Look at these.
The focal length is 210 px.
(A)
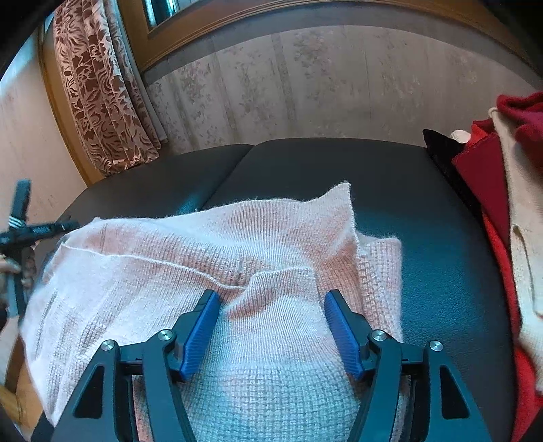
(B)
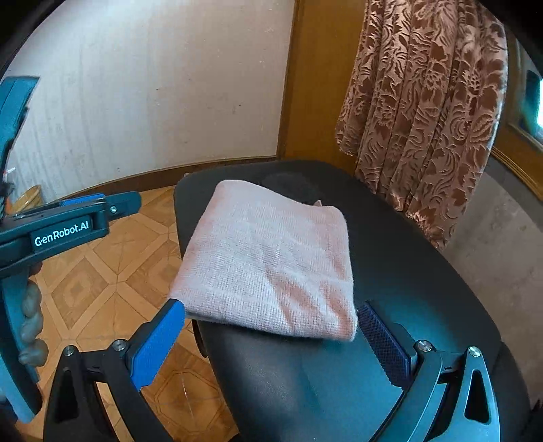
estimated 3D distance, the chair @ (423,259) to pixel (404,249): 2.3 inches
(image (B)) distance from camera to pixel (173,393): 22.0 inches
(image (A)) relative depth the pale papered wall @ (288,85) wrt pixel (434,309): 11.3 inches
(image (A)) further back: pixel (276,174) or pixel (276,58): pixel (276,58)
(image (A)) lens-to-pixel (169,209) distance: 11.3 inches
